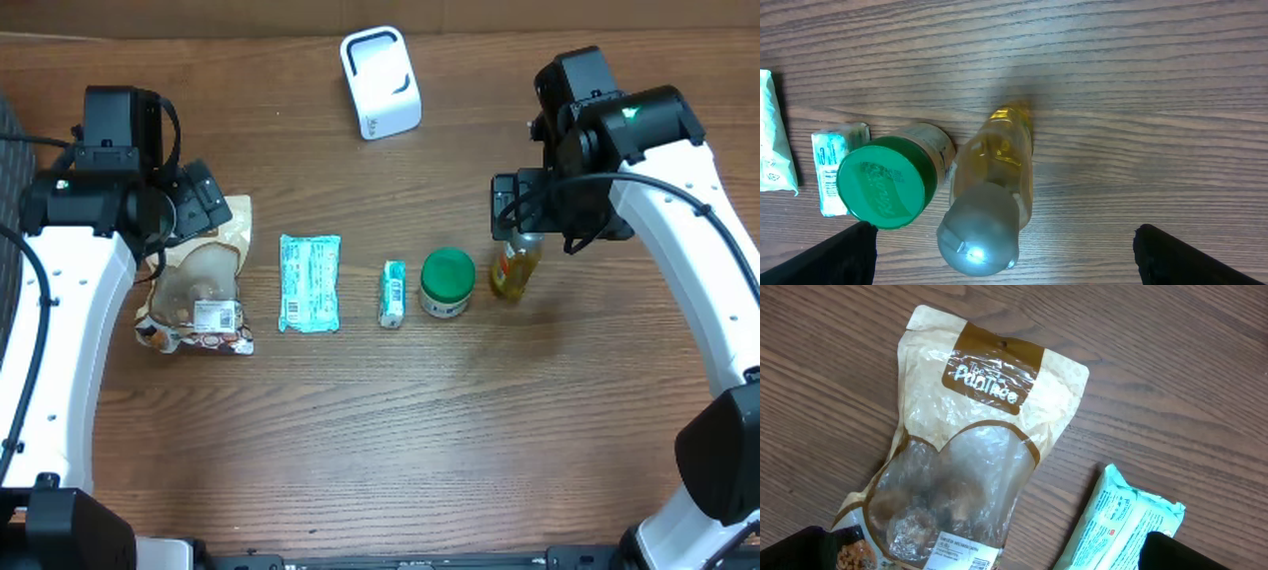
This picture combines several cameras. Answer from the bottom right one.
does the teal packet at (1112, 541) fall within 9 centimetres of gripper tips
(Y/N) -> N
